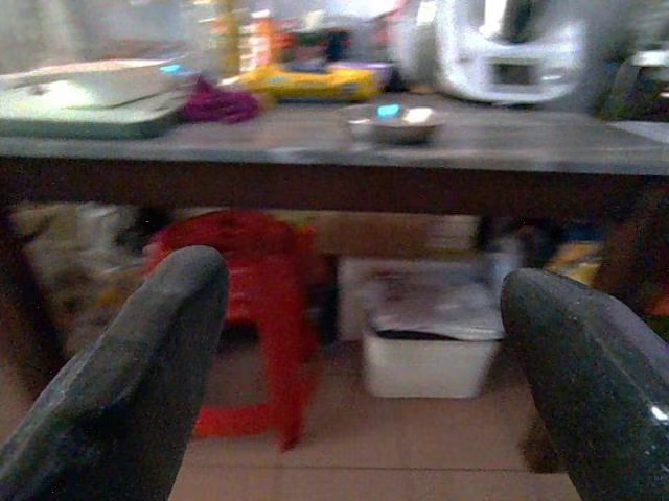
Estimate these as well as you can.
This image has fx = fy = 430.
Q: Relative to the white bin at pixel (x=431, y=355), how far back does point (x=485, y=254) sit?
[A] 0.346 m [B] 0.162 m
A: B
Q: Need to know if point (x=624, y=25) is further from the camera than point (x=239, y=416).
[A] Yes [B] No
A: A
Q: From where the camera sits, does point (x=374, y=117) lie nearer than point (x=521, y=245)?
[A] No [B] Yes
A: B
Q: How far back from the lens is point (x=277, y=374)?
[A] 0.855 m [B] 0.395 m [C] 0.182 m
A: A
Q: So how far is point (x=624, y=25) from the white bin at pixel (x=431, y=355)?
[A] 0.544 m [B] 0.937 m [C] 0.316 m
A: B
